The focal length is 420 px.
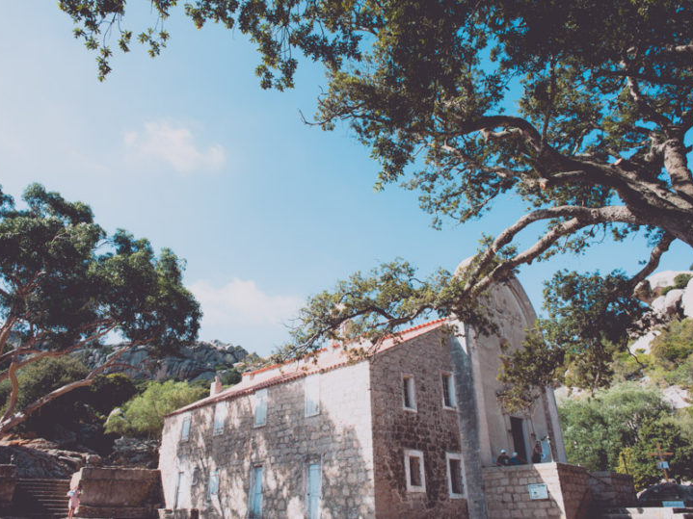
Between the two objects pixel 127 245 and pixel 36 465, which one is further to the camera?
pixel 36 465

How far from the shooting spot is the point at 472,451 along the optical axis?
16434mm

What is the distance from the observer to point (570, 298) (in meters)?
11.3

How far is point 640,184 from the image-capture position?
8.25 meters

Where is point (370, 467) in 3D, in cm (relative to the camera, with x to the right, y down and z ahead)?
(78, 685, 1396)

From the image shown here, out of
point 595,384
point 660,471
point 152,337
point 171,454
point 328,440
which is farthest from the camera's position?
point 660,471

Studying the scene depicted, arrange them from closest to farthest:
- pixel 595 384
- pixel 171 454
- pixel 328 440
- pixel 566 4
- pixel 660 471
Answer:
pixel 566 4, pixel 595 384, pixel 328 440, pixel 171 454, pixel 660 471

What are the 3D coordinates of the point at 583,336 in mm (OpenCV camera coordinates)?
(6160, 2010, 11246)

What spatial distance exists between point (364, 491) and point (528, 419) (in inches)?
362

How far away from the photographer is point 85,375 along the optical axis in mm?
40288

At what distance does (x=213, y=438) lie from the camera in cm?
2091

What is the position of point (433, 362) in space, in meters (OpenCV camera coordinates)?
(3.62, 4.33, 17.88)

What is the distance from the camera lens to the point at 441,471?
15.9 meters

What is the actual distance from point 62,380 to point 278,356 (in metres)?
36.2

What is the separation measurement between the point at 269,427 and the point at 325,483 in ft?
13.6

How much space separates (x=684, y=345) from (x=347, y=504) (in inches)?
1984

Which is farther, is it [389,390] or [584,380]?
[389,390]

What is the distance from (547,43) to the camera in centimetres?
750

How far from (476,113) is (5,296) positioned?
18492 millimetres

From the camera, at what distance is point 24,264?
1563 cm

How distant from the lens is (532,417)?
19.4 meters

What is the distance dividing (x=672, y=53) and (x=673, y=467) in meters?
29.5

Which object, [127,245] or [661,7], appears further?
[127,245]
